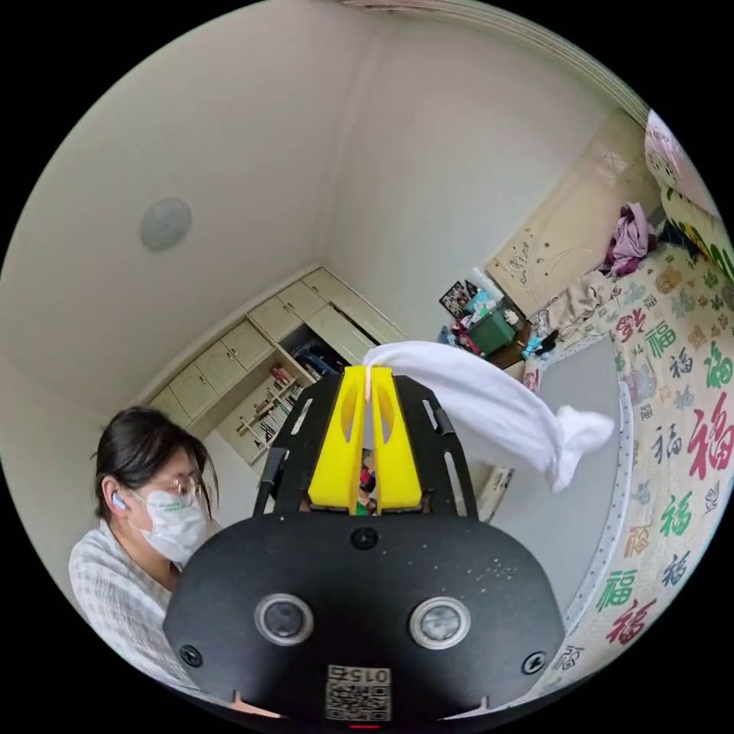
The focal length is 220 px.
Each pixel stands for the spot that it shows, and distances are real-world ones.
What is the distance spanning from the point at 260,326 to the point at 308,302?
71.0 cm

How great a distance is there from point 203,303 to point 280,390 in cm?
151.9

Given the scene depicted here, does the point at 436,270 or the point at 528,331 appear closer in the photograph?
the point at 528,331

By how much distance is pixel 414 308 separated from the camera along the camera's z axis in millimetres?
2596

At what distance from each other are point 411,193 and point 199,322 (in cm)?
266.4

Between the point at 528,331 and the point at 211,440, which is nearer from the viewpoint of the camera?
the point at 528,331

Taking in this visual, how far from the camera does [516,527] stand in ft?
1.855

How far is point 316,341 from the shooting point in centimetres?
282.8

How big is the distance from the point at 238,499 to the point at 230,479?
0.287 meters

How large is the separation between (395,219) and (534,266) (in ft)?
4.732

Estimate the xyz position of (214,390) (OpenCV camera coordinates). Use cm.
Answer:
(-183.3, 19.9, 219.4)

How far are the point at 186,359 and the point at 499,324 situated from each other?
338.8cm

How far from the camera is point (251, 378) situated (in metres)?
2.507

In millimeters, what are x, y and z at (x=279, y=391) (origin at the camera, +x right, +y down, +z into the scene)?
(-1254, 245, 2887)

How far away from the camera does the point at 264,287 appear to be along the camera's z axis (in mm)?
2533

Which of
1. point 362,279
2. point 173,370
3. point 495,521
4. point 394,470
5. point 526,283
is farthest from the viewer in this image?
point 362,279

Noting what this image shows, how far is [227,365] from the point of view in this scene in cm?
231.8

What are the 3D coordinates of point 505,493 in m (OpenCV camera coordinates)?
(0.605, 0.531, 0.761)

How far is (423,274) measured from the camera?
2.221m

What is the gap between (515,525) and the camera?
0.576 m

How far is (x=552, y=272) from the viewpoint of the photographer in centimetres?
125.1

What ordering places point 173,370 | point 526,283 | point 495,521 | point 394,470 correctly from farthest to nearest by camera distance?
point 173,370 > point 526,283 > point 495,521 > point 394,470

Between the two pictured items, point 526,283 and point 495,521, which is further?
point 526,283
